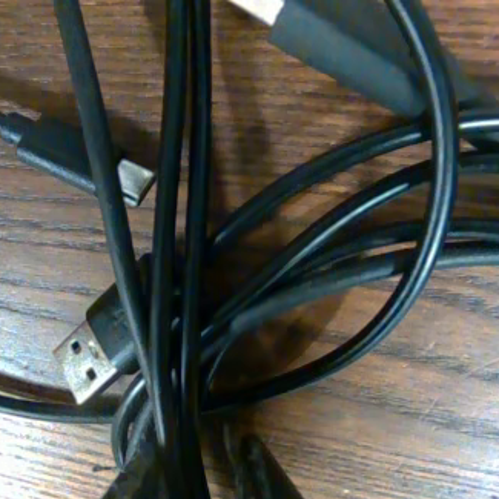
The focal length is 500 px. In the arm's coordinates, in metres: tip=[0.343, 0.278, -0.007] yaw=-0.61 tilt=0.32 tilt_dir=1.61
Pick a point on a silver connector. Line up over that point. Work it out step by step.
Silver connector: at (88, 369)
Where the gripper would land: (208, 457)
Error right in the image ≈ -0.025 m
Error up in the image ≈ 0.014 m
Image right, in the arm's axes = (cos(yaw), sin(yaw)) = (cos(-0.61), sin(-0.61)) = (0.820, -0.573)
Image up, in the arm's axes = (-sin(yaw), cos(yaw)) = (0.573, 0.820)
Move = error right × image right + error up × image up = -0.025 × (0.820, -0.573) + 0.014 × (0.573, 0.820) = (-0.012, 0.026) m
New position = tip + move = (0.343, 0.278) + (-0.012, 0.026) = (0.331, 0.304) m
Length of the move = √((-0.012)² + 0.026²) = 0.029 m
Lined up already (within 0.02 m)? 0.029 ≥ 0.02, so no
